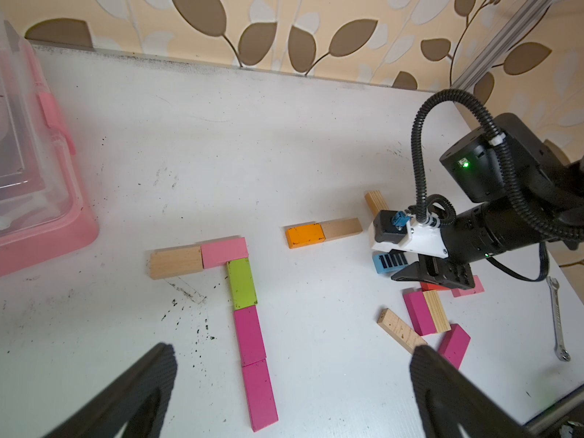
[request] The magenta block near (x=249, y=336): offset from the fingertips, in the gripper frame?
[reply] The hand-frame displacement from the fingertips to the magenta block near (x=249, y=336) is 56mm to the left, 166mm down and 142mm forward.
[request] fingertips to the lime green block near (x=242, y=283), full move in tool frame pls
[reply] Move the gripper 69mm to the left, 128mm down and 187mm forward.
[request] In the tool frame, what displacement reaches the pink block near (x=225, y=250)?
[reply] The TCP reaches the pink block near (x=225, y=250) after a tool-frame translation of 94mm to the left, 99mm down and 215mm forward.
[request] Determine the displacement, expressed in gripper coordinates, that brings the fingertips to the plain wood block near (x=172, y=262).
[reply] Using the gripper's own axes, the move from the fingertips to the plain wood block near (x=172, y=262) is 153mm to the left, 97mm down and 188mm forward.
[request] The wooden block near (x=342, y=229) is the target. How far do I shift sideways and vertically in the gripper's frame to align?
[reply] The sideways and vertical offset from the gripper's axis to the wooden block near (x=342, y=229) is 79mm to the right and 111mm down.
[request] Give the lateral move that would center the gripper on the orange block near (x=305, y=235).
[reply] Should be 16mm to the right.
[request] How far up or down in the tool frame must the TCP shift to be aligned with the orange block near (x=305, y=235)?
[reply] The up/down offset of the orange block near (x=305, y=235) from the tool axis, in gripper coordinates, is 105mm down.
